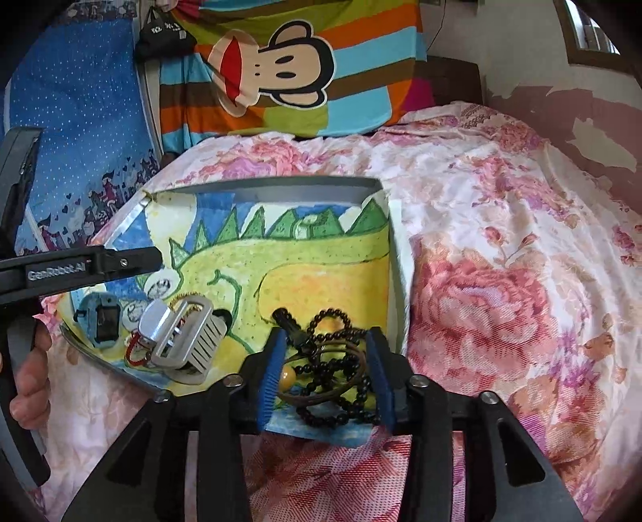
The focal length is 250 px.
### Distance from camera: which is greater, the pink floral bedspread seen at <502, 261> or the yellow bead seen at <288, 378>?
the pink floral bedspread

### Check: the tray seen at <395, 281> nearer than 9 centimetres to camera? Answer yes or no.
no

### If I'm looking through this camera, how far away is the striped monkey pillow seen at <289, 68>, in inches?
38.4 inches

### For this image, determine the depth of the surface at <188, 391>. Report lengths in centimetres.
13.1 centimetres

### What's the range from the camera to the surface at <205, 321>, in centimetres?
14.7 centimetres

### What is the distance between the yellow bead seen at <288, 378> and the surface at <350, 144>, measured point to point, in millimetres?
638 millimetres

